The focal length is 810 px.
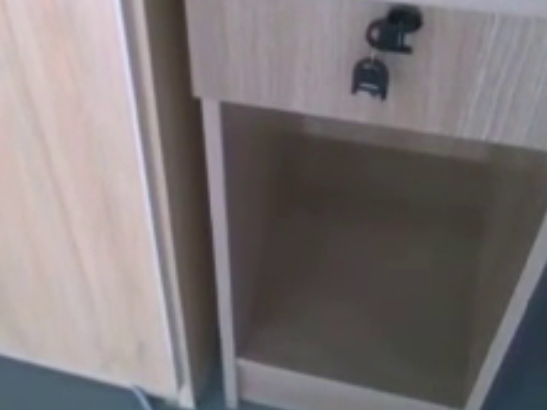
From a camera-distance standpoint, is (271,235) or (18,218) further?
(271,235)

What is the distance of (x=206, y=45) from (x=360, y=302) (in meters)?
0.51

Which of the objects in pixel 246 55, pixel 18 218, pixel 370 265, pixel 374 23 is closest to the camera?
pixel 374 23

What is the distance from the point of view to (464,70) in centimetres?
55.5

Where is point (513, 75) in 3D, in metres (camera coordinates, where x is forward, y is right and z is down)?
(0.551, 0.155, -0.084)

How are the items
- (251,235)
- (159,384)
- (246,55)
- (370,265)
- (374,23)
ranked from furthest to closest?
(370,265) → (159,384) → (251,235) → (246,55) → (374,23)

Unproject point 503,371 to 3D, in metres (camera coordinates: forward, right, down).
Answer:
(1.079, 0.290, 0.214)

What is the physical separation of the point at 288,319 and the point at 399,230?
7.53 inches

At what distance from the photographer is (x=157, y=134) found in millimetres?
643

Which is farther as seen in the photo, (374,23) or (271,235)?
(271,235)

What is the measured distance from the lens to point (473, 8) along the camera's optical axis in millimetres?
499

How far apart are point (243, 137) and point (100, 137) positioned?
14.7 centimetres

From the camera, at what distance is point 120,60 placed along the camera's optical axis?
57.9cm

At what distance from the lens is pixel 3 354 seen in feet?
3.41

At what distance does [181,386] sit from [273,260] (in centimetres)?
19.2

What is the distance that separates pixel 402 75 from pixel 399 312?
19.16 inches

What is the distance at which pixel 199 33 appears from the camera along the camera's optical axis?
56.6 cm

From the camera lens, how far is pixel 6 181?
0.70m

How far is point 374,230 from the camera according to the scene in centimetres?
105.7

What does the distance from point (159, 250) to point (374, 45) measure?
312 mm

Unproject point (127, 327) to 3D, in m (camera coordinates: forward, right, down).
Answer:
(0.858, -0.156, 0.132)

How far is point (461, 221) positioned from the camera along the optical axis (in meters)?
1.07

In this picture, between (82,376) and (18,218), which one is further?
(82,376)
